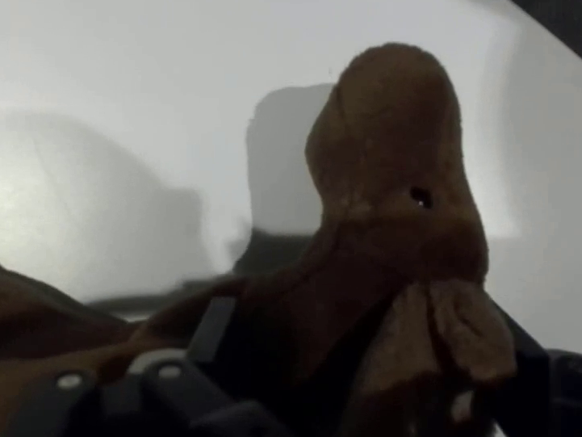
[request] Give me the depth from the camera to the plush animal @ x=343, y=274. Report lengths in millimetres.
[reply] Maybe 138 mm.
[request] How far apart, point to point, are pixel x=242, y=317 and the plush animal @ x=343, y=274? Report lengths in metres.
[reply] Roughly 0.027 m.
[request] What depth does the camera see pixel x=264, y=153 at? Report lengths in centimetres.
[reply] It's roughly 18.8 cm from the lens.
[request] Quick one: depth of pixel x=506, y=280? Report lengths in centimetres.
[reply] Estimated at 20.1 cm.
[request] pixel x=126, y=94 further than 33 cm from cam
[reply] No.
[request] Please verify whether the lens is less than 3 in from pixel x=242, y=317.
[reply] No.
